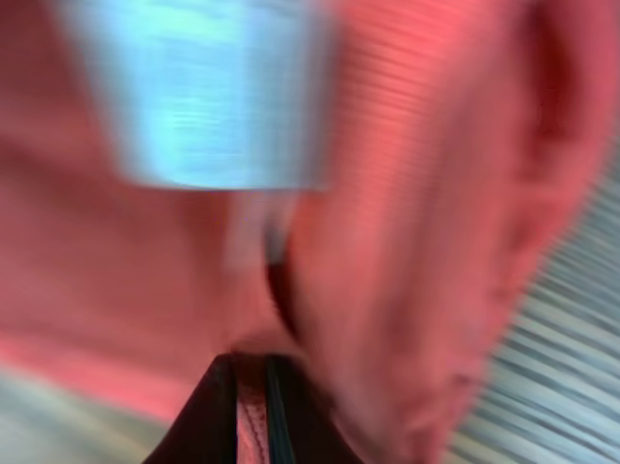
Query: Looking at this frame, how far are the fingertips from the red cloth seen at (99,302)?
A. 0.063 m
B. 0.123 m
Result: A
